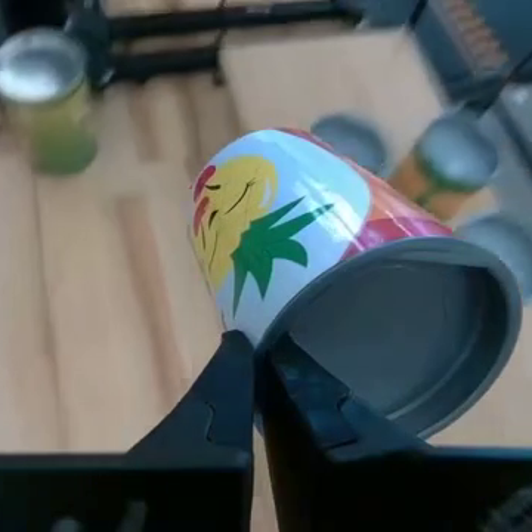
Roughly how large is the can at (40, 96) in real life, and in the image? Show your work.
Real size: about 11.4 cm
Opposite edges: (32, 30), (51, 173)
Apparent size = sqrt((51 - 32)^2 + (173 - 30)^2) = 144 px
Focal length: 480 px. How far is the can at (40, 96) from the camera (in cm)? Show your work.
Depth = focal length * real size / apparent size = 480 * 11.4 / 144 = 38.0 cm
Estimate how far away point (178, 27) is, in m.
0.50
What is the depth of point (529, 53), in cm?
183.9
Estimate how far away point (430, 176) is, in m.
0.36
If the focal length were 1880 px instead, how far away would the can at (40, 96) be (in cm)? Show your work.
Depth = focal length * real size / apparent size = 1880 * 11.4 / 144 = 148.8 cm
